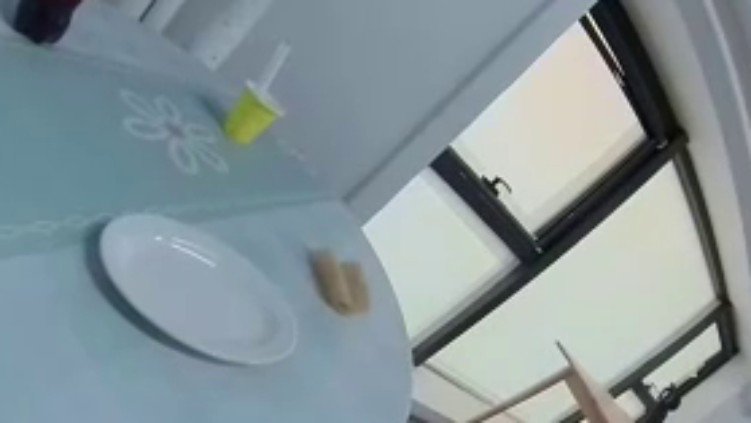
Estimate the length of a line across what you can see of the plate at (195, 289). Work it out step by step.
Physical size ≈ 17.3 cm
Opposite edges: (100, 230), (292, 350)
Size in pixels = √((292 - 100)² + (350 - 230)²) = 226 px
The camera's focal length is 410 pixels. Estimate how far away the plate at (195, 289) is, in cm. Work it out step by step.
Depth = focal length × physical size / size in pixels = 410 × 17.3 / 226 = 31.4 cm
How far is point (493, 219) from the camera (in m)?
1.63
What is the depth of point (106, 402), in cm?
19.9
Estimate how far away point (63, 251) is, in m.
0.24
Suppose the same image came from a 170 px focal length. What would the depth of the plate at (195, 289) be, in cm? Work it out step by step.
Depth = focal length × physical size / size in pixels = 170 × 17.3 / 226 = 13.0 cm
